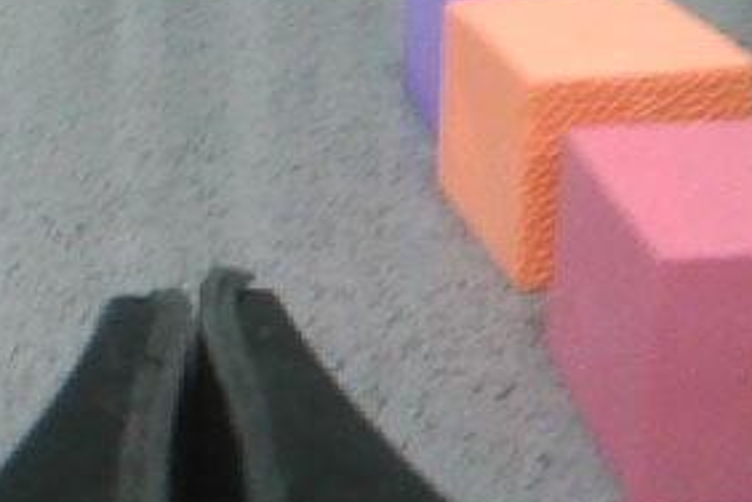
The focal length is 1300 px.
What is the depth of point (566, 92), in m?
0.32
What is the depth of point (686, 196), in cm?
25.9
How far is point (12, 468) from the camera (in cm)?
8.6
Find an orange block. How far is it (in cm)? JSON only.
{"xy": [540, 65], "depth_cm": 32.5}
